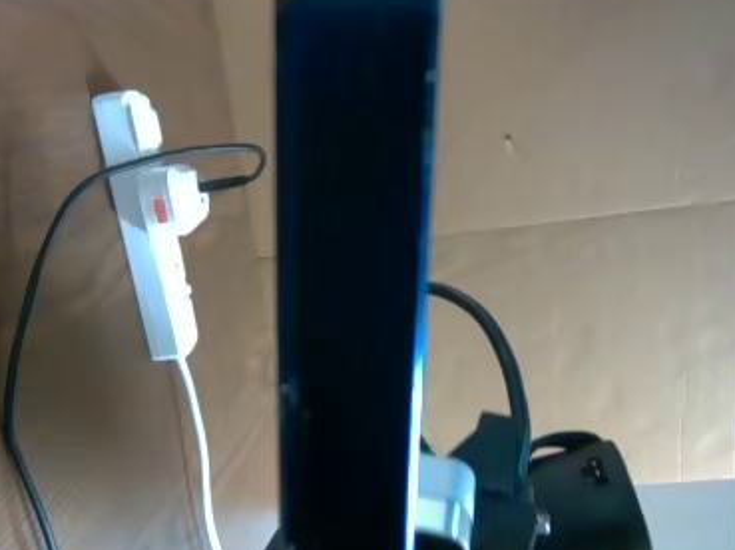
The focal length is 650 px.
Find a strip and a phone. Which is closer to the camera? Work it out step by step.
Strip: at (166, 301), depth ≈ 49.9 cm
Phone: at (359, 272), depth ≈ 5.3 cm
Compare the depths: 5.3 < 49.9
Closer to the camera: phone
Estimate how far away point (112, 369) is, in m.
0.451
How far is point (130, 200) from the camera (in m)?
0.471
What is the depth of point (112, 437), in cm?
44.0
